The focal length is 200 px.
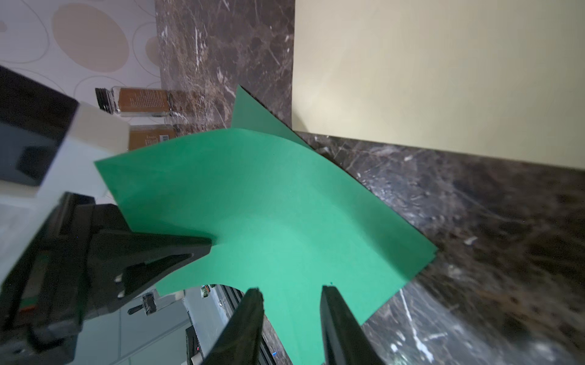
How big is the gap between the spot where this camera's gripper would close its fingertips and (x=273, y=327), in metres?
0.143

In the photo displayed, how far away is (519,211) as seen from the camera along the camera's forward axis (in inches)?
2.63

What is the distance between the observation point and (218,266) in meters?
0.186

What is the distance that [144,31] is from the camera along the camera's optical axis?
421 millimetres

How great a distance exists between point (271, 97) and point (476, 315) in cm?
15.8

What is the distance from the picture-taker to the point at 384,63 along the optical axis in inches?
3.55

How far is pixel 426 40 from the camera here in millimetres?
78

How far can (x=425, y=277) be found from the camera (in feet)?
0.304

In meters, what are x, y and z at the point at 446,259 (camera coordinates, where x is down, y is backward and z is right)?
(0.030, -0.085, 0.065)

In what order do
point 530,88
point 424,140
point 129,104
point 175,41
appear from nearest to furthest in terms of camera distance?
1. point 530,88
2. point 424,140
3. point 175,41
4. point 129,104

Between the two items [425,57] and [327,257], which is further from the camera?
[327,257]

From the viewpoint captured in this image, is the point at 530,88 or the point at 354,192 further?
the point at 354,192

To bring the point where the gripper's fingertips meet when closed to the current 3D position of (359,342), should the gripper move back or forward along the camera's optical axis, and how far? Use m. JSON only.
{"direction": "back", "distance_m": 0.031}

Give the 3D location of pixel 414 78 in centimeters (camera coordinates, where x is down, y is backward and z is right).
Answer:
(-3.9, -8.3, 5.0)

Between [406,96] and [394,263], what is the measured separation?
0.240 ft

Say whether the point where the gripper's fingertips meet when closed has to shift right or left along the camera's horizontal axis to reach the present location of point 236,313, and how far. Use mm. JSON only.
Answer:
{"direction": "left", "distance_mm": 21}

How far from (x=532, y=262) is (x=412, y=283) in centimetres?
4.3

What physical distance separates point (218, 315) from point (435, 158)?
423 millimetres

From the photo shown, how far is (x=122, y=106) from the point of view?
352mm

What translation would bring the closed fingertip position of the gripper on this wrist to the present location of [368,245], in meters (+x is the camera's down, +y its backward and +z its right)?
(-0.018, -0.016, 0.042)

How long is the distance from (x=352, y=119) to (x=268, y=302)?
174 millimetres

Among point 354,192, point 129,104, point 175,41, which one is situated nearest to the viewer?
point 354,192

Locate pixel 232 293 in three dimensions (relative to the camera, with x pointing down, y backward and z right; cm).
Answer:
(15.6, -30.4, -8.7)

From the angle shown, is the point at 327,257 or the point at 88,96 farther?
the point at 88,96

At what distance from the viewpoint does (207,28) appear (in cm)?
21.5

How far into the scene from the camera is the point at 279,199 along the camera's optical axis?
0.488 feet

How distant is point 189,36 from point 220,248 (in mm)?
250
